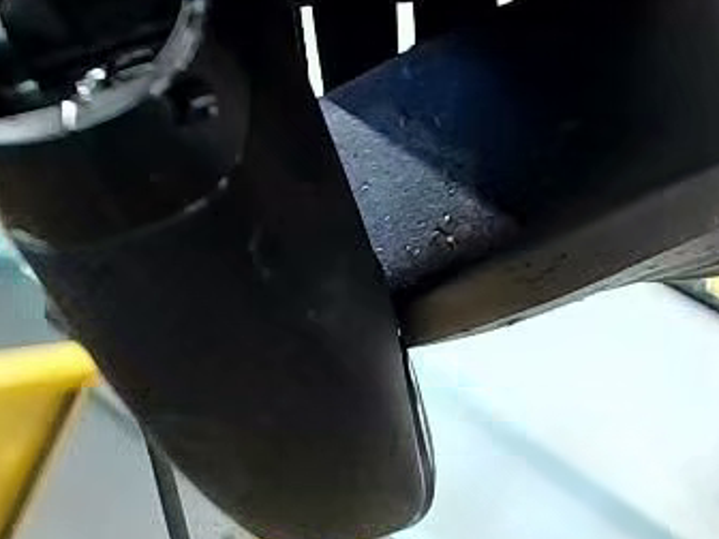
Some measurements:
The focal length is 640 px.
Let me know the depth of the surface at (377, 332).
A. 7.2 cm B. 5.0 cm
A. 7.2 cm
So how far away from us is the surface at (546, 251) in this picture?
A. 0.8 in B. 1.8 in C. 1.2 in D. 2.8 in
D. 2.8 in
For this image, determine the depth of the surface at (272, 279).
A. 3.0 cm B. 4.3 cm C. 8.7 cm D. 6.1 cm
D. 6.1 cm
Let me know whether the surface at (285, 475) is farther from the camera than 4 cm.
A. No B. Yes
B. Yes
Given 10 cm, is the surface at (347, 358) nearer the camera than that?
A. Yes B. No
A. Yes
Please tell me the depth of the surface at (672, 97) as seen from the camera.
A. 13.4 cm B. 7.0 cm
B. 7.0 cm
